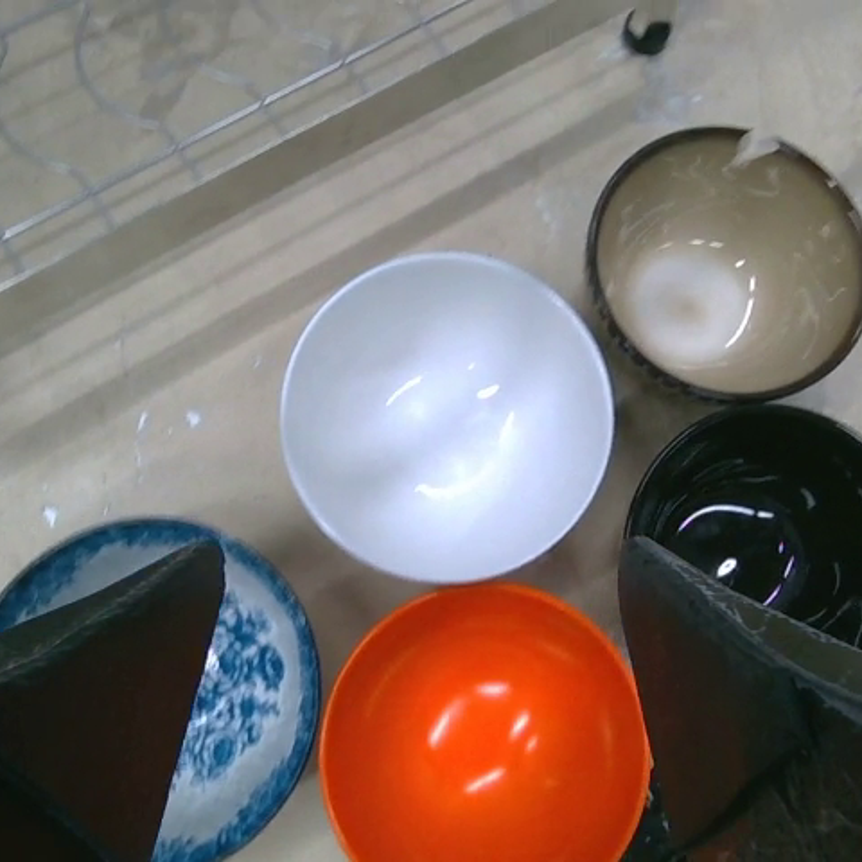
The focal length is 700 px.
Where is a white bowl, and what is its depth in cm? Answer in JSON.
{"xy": [446, 394], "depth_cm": 30.2}
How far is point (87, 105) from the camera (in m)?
0.329
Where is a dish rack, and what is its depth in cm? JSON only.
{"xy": [63, 139], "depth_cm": 32.5}
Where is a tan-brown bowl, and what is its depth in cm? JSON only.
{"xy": [730, 261], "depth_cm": 31.7}
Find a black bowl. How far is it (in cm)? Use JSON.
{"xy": [774, 498], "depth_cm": 29.0}
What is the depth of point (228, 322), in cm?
31.4
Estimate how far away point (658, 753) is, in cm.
12.0
